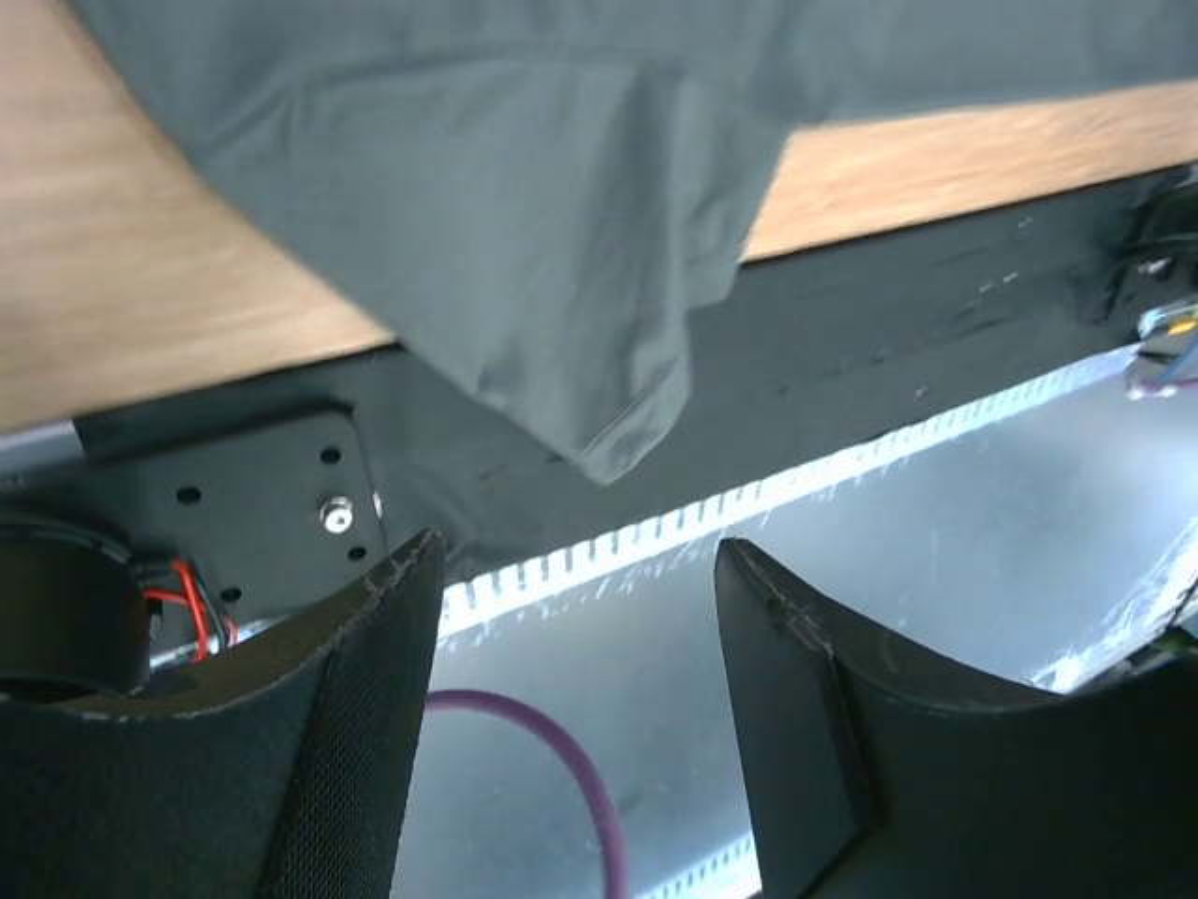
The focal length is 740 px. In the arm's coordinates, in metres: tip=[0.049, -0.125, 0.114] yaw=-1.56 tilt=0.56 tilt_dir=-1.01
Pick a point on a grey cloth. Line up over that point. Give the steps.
Grey cloth: pixel (530, 178)
Going straight down, the gripper lands at: (420, 337)
Offset right in the picture ≈ 0.039 m
Offset up in the picture ≈ 0.044 m
Picture right, in the arm's axes = (cos(yaw), sin(yaw)) = (cos(-1.56), sin(-1.56)) = (0.011, -1.000)
Picture up, in the arm's axes = (-sin(yaw), cos(yaw)) = (1.000, 0.011)
Move = offset right * picture right + offset up * picture up = 0.039 * (0.011, -1.000) + 0.044 * (1.000, 0.011) = (0.044, -0.039) m
New position = tip + move = (0.049, -0.125) + (0.044, -0.039) = (0.093, -0.164) m
Length of the move = sqrt(0.044^2 + (-0.039)^2) = 0.059 m
Lined up before moving (within 0.02 m)? 0.059 >= 0.02, so no
